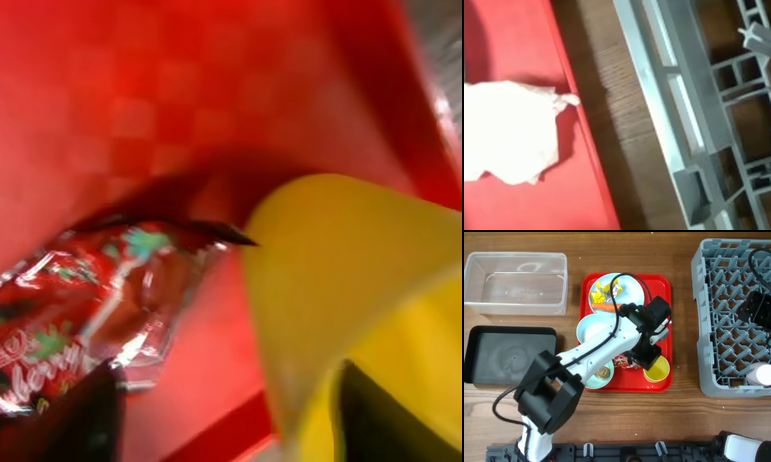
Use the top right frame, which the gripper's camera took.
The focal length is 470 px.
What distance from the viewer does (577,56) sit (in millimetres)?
384

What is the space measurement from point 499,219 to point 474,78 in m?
0.120

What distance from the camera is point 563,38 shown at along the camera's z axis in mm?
388

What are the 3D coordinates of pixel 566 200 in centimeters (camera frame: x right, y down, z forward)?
(-3.8, 6.8, 39.6)

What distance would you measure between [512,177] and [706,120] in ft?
0.592

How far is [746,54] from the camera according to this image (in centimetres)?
30.1

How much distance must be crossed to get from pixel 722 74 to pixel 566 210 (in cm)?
17.2

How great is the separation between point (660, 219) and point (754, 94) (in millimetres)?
124

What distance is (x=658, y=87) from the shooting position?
0.243 meters

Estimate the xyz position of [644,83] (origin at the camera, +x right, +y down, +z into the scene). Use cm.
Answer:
(1.5, -1.6, 24.6)

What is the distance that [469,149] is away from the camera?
0.389m

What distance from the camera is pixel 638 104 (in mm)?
362

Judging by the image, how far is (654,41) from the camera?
0.252 metres

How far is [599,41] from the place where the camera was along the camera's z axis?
373 millimetres

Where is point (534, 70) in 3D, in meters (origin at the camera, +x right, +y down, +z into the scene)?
(-0.063, -0.036, 0.400)

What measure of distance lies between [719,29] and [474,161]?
0.216 metres

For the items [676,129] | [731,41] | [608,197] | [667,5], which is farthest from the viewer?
[608,197]

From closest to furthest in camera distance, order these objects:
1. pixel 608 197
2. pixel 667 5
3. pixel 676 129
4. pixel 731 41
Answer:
pixel 676 129
pixel 667 5
pixel 731 41
pixel 608 197

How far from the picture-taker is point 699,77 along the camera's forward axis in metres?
0.296

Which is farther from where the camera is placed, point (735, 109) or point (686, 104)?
point (735, 109)

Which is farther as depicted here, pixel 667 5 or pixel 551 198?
pixel 551 198

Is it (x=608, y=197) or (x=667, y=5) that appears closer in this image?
(x=667, y=5)

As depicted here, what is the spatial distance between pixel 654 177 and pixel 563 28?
0.450 ft
